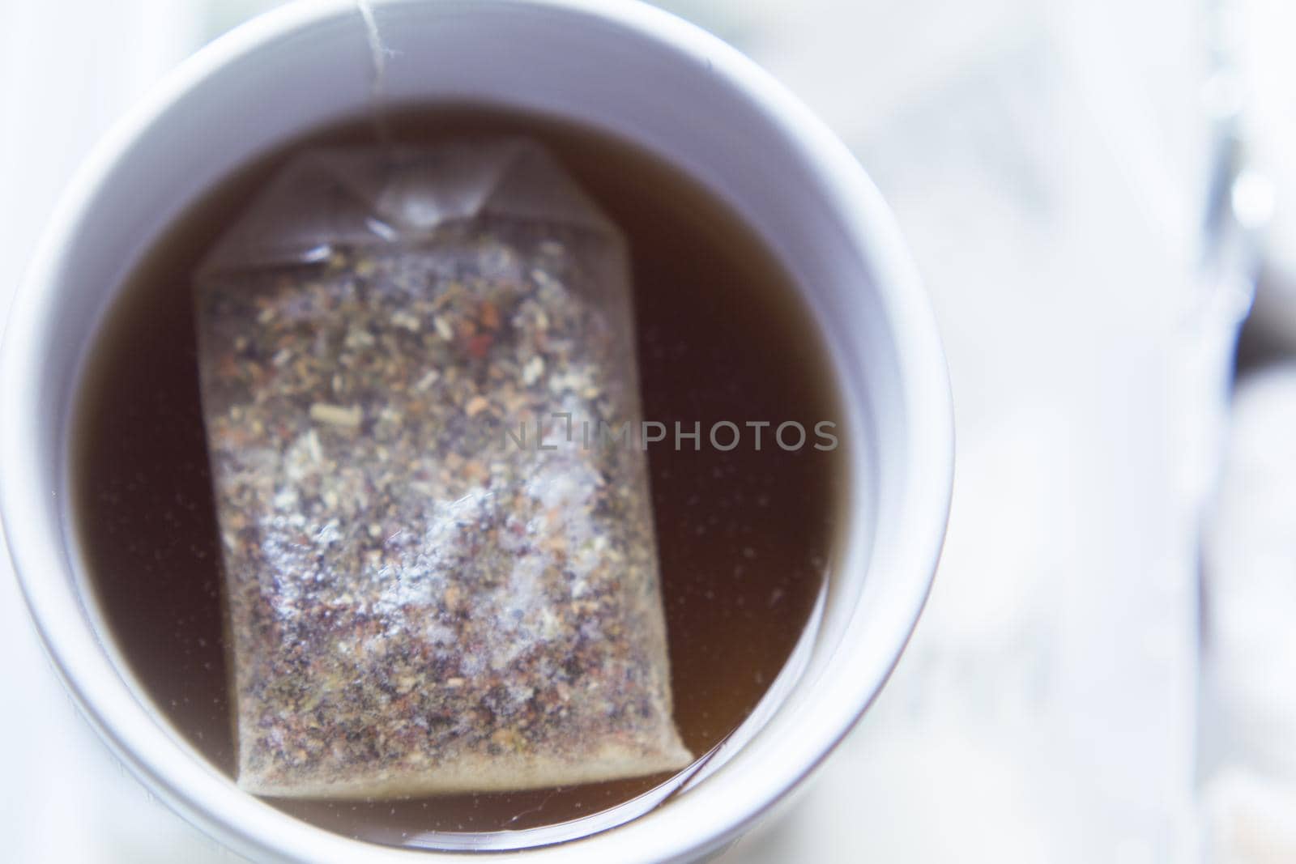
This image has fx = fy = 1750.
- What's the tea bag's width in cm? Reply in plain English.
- The estimated width of the tea bag is 4.1 cm.
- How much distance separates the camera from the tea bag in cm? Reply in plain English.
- The distance from the camera to the tea bag is 16.6 cm.
